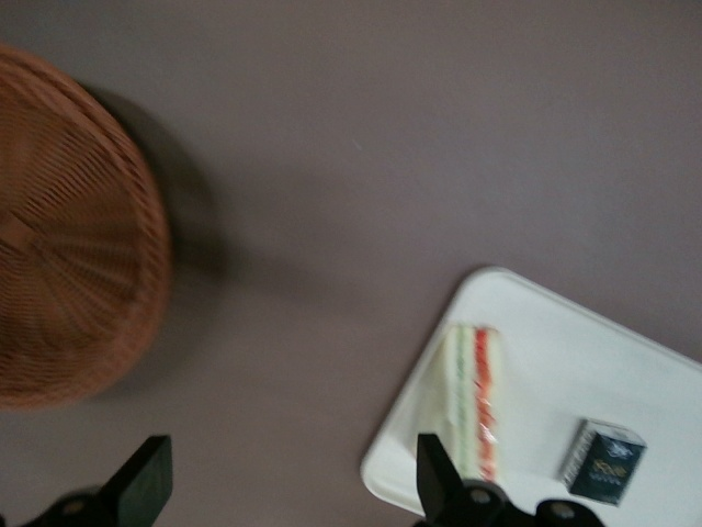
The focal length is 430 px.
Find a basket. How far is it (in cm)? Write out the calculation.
Pixel: (86, 244)
Edge pixels: (85, 92), (85, 396)
Size in pixels = 396 - 92 = 304 px
Real size ≈ 24.5 cm
Depth = focal length * real size / size in pixels = 430 * 24.5 / 304 = 34.7 cm
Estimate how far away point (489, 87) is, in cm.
35.7
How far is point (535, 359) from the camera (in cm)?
40.6
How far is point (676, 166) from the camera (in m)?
0.37
